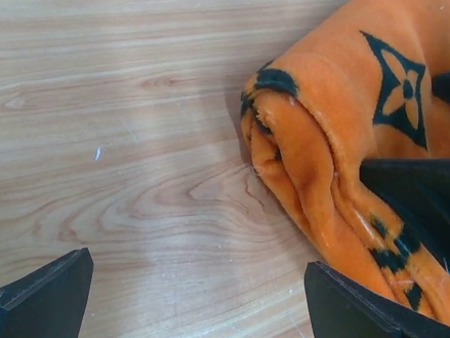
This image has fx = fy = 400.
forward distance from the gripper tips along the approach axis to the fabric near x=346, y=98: 10.1 cm
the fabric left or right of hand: right
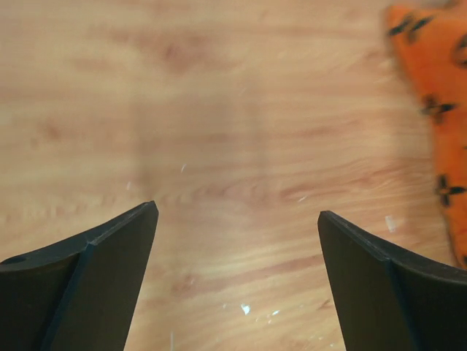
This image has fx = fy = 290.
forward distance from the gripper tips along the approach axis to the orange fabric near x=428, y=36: 34.3 cm
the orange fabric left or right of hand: right
